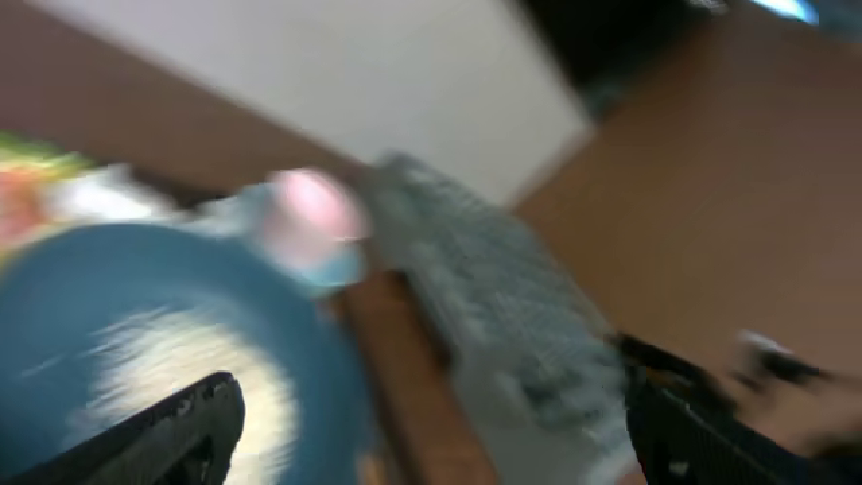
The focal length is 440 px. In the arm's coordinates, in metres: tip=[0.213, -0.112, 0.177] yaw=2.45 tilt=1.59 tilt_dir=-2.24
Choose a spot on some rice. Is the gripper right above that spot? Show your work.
Rice: pixel (163, 349)
Where the gripper would land: below the image
Gap right in the image ≈ -0.050 m
Gap up in the image ≈ 0.139 m
Image right, in the arm's axes = (cos(yaw), sin(yaw)) = (cos(2.45), sin(2.45)) = (-0.770, 0.638)
Image up, in the arm's axes = (-sin(yaw), cos(yaw)) = (-0.638, -0.770)
Move = gap right × image right + gap up × image up = -0.050 × (-0.770, 0.638) + 0.139 × (-0.638, -0.770) = (-0.050, -0.139) m
Target = tip + move = (0.213, -0.112) + (-0.050, -0.139) = (0.163, -0.251) m
Distance to move = √((-0.050)² + (-0.139)²) = 0.148 m
Lined up (within 0.02 m)? 0.148 ≥ 0.02, so no
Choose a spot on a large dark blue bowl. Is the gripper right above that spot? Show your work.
Large dark blue bowl: pixel (105, 271)
Where the gripper would land: below the image
Gap right in the image ≈ -0.105 m
Gap up in the image ≈ 0.157 m
Image right, in the arm's axes = (cos(yaw), sin(yaw)) = (cos(2.45), sin(2.45)) = (-0.770, 0.638)
Image up, in the arm's axes = (-sin(yaw), cos(yaw)) = (-0.638, -0.770)
Move = gap right × image right + gap up × image up = -0.105 × (-0.770, 0.638) + 0.157 × (-0.638, -0.770) = (-0.019, -0.188) m
Target = tip + move = (0.213, -0.112) + (-0.019, -0.188) = (0.194, -0.300) m
Distance to move = √((-0.019)² + (-0.188)²) = 0.189 m
Lined up (within 0.02 m)? 0.189 ≥ 0.02, so no
